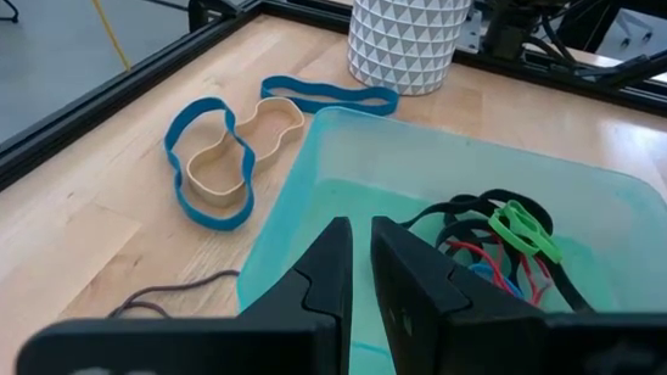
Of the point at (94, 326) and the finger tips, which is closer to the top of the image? the finger tips
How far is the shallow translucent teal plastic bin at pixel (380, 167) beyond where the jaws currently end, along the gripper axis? approximately 22.3 cm
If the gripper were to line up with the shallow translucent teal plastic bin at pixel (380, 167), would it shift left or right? right
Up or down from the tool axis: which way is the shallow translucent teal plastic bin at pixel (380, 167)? down
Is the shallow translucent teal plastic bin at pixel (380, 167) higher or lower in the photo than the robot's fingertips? higher
